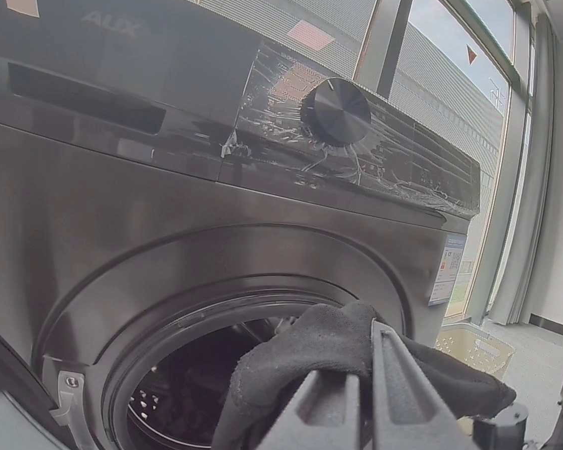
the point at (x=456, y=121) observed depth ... 118 cm
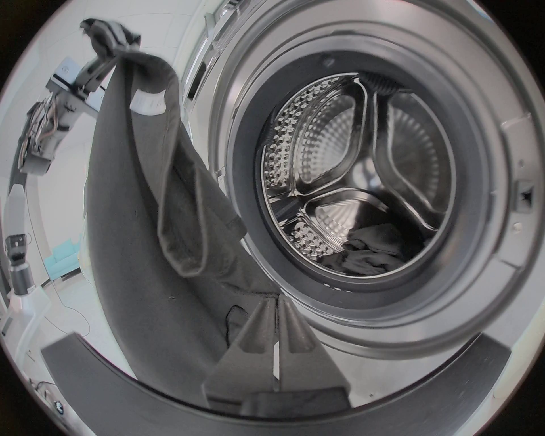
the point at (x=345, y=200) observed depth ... 40 cm
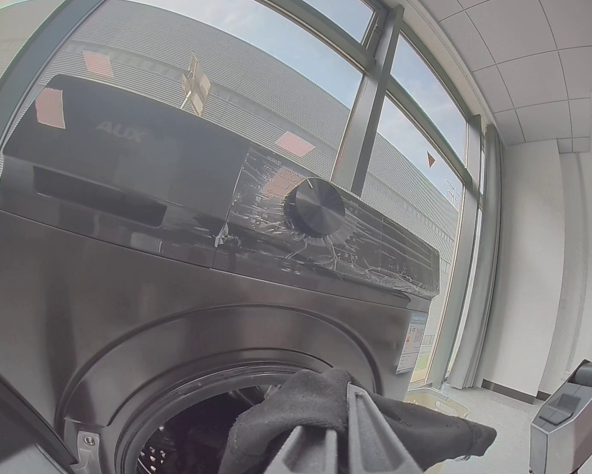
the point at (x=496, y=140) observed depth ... 184 cm
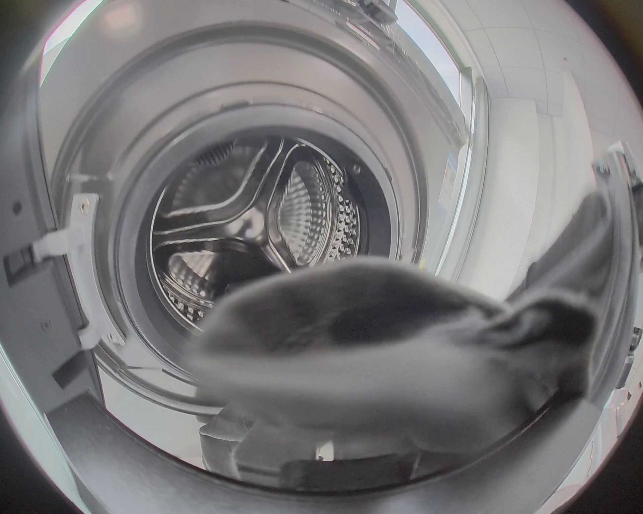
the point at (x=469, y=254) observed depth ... 180 cm
